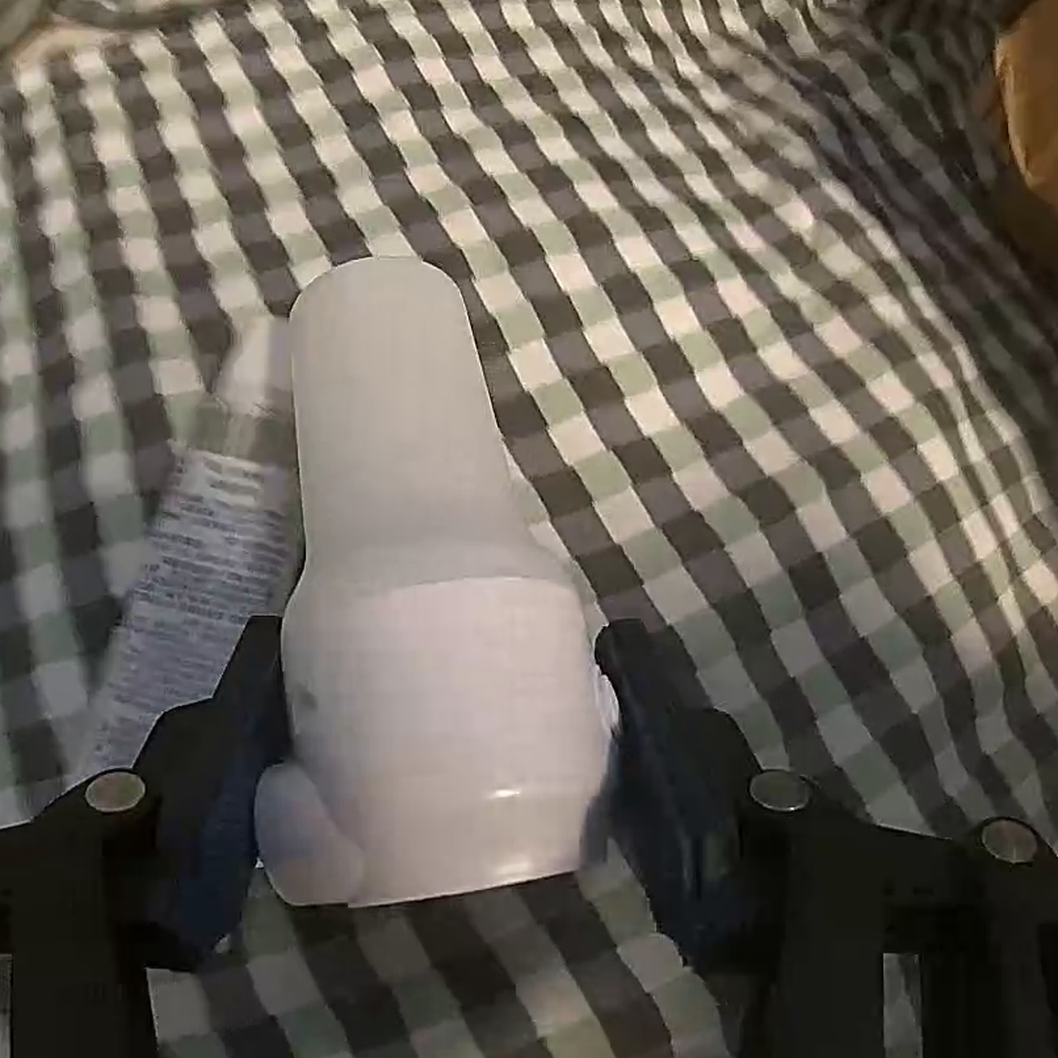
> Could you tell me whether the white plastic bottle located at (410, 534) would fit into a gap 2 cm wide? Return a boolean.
False
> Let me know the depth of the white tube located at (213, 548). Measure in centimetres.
The image puts the white tube located at (213, 548) at a depth of 13.8 cm.
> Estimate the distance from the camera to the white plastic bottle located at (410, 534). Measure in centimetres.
From the lens, the white plastic bottle located at (410, 534) is about 10.4 cm away.
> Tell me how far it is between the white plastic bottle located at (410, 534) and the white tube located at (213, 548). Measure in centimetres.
A string stretched from the white plastic bottle located at (410, 534) to the white tube located at (213, 548) would measure 5.0 cm.
